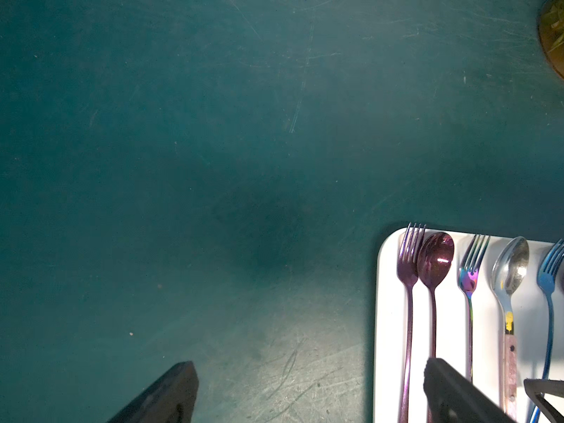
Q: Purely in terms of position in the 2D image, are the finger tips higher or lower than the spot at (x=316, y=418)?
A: Higher
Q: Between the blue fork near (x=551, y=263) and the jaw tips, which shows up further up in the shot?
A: The blue fork near (x=551, y=263)
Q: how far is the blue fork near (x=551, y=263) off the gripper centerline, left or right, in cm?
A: 28.1cm right
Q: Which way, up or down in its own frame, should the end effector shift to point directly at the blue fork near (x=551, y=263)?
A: Down
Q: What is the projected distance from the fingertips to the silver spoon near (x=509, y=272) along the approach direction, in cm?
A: Around 14.3cm
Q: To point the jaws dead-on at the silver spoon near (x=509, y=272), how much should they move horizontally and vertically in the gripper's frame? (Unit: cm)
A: 21.3cm right / 6.8cm down
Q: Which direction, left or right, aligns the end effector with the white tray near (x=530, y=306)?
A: Right
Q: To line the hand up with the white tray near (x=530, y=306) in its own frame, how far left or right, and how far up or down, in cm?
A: 24.9cm right / 10.9cm down
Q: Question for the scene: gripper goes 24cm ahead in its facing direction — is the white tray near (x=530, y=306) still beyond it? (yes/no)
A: No
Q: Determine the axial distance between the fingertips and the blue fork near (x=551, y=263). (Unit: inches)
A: Around 6.5in
